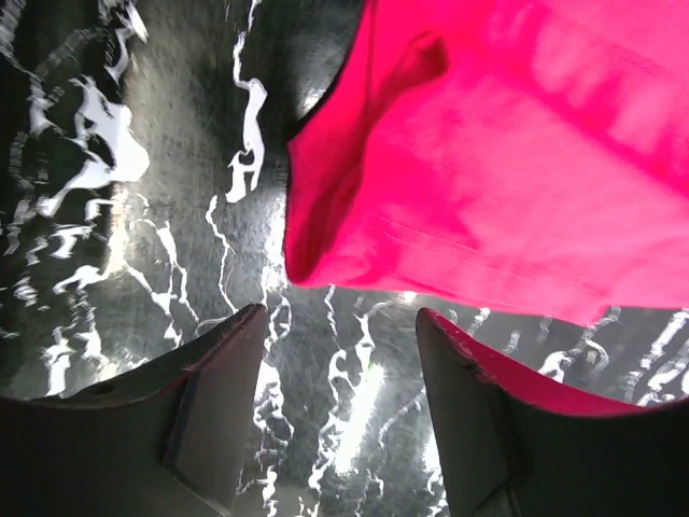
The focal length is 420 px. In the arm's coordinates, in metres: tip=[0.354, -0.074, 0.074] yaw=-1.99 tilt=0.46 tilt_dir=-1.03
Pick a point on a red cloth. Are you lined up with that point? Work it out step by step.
Red cloth: pixel (491, 158)
Where the gripper would land: (314, 259)
Offset right in the picture ≈ 0.084 m
Offset up in the picture ≈ 0.040 m
Picture right, in the arm's axes = (cos(yaw), sin(yaw)) = (cos(-1.99), sin(-1.99)) = (-0.407, -0.913)
Picture up, in the arm's axes = (-sin(yaw), cos(yaw)) = (0.913, -0.407)
Move = offset right * picture right + offset up * picture up = 0.084 * (-0.407, -0.913) + 0.040 * (0.913, -0.407) = (0.002, -0.093) m
Target = tip + move = (0.354, -0.074) + (0.002, -0.093) = (0.356, -0.167) m
Distance to move = sqrt(0.002^2 + (-0.093)^2) = 0.093 m
Lined up (within 0.02 m)? 0.093 >= 0.02, so no
